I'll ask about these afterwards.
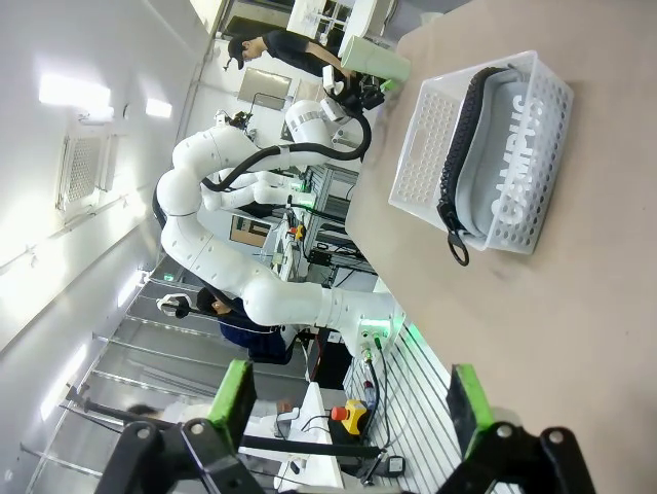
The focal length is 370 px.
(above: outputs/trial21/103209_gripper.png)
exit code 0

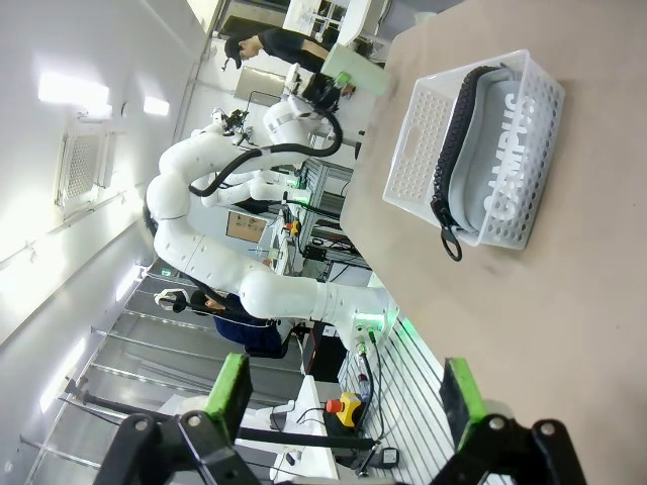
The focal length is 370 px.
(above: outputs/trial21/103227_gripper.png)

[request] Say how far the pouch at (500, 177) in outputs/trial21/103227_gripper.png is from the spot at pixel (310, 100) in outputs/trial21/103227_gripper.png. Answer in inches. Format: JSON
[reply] {"value_in": 28.0}
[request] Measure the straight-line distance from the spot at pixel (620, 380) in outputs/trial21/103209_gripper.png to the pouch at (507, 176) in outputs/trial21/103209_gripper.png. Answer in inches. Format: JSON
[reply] {"value_in": 8.6}
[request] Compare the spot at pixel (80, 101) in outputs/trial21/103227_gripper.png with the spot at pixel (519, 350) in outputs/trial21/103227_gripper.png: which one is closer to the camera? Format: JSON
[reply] {"value": "spot at pixel (519, 350) in outputs/trial21/103227_gripper.png"}
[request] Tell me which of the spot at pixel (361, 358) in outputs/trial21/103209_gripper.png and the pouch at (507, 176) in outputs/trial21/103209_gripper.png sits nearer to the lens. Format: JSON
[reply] {"value": "pouch at (507, 176) in outputs/trial21/103209_gripper.png"}
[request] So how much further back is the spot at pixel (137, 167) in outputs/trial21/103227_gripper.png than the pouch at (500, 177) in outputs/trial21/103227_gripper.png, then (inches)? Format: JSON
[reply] {"value_in": 126.2}
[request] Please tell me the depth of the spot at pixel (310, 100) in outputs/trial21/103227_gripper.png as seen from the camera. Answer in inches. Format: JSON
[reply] {"value_in": 36.5}
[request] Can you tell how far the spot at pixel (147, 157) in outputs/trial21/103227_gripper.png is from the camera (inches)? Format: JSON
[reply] {"value_in": 148.0}
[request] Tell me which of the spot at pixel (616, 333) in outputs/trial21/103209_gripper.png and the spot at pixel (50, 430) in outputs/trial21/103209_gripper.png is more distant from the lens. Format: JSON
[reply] {"value": "spot at pixel (50, 430) in outputs/trial21/103209_gripper.png"}
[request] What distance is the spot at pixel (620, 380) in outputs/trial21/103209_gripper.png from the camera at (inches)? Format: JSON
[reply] {"value_in": 8.7}
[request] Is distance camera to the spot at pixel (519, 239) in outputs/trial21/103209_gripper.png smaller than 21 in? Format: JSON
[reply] {"value": true}
